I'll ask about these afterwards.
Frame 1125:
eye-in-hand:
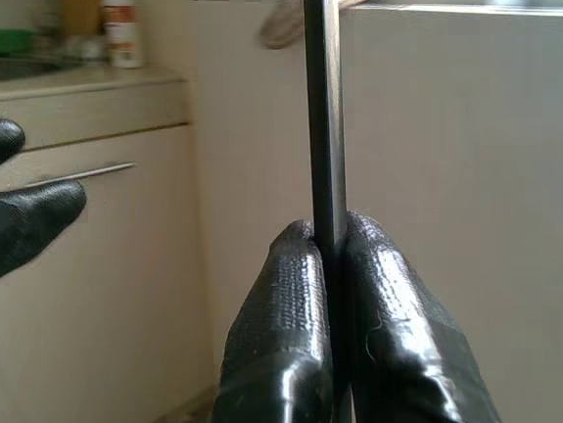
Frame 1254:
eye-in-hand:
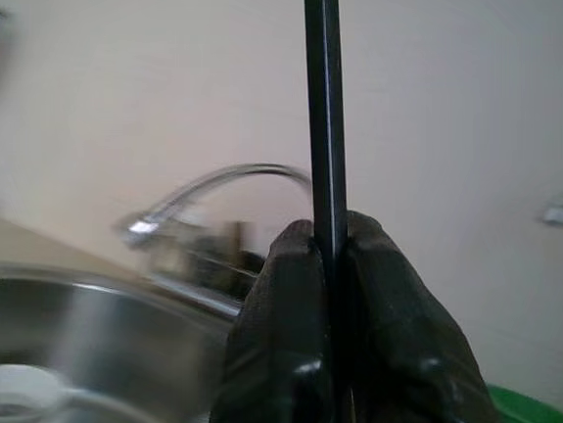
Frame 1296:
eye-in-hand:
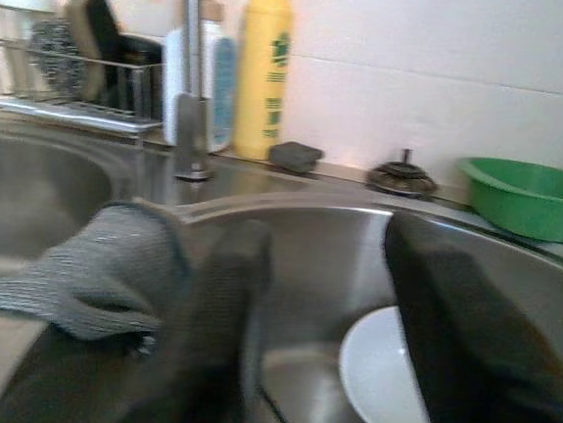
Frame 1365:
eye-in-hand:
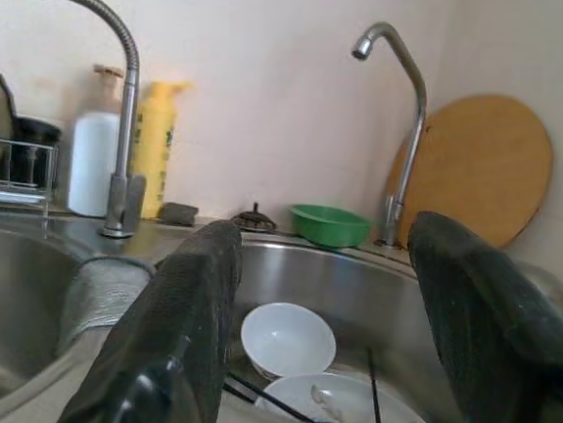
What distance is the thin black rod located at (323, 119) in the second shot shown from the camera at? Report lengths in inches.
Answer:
3.3
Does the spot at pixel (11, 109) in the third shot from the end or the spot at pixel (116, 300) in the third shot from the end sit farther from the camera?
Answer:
spot at pixel (11, 109) in the third shot from the end
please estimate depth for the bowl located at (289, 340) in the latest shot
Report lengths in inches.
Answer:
22.7
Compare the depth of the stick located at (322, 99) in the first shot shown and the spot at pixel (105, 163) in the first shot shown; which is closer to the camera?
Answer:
stick located at (322, 99) in the first shot shown
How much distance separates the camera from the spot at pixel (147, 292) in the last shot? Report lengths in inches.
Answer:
2.7
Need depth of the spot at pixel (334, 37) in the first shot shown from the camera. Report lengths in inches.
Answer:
3.3
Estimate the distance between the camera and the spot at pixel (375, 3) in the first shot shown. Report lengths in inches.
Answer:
13.9
